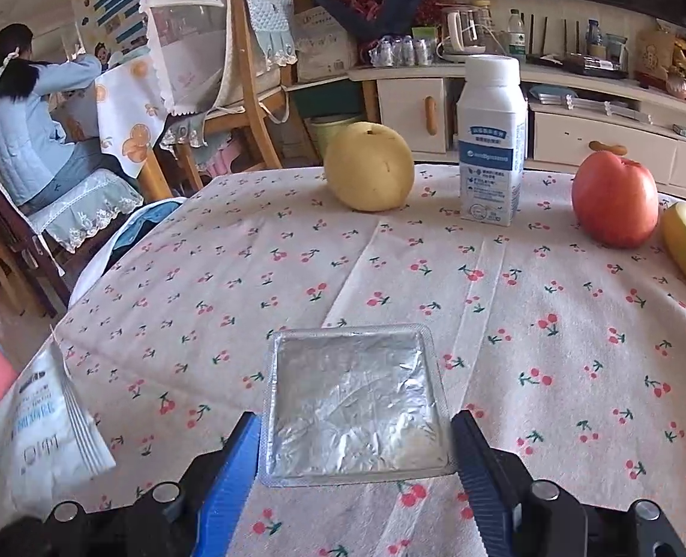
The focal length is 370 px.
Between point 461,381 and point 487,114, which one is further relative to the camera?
point 487,114

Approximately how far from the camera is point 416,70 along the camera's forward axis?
3.631 feet

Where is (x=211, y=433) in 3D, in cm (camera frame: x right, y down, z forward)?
(-7.4, 8.3, 18.2)

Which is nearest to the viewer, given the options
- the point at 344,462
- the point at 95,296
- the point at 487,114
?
the point at 344,462

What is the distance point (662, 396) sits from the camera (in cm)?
13.6

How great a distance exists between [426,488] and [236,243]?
0.893ft

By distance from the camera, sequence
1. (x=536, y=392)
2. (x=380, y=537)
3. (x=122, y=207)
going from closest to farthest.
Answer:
(x=380, y=537) → (x=536, y=392) → (x=122, y=207)

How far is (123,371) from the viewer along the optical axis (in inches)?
9.24

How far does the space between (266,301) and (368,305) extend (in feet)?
0.246

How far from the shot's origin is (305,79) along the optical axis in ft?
4.587

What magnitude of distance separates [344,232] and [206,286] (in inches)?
4.89

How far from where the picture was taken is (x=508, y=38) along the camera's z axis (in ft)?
3.536

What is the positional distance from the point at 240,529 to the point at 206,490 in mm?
93

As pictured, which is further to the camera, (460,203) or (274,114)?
(274,114)

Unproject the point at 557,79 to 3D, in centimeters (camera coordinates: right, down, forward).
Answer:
(69.4, -69.5, 95.4)

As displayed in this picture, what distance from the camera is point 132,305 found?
0.982 feet

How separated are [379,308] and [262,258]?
0.401 ft

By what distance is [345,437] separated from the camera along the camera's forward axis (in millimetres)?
109

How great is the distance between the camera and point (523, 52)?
1.087 metres

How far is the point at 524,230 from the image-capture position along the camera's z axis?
269 mm

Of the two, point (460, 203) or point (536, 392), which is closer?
point (536, 392)

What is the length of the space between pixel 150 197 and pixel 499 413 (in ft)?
4.861

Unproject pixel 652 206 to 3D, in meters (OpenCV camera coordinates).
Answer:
(0.230, -0.064, 0.203)
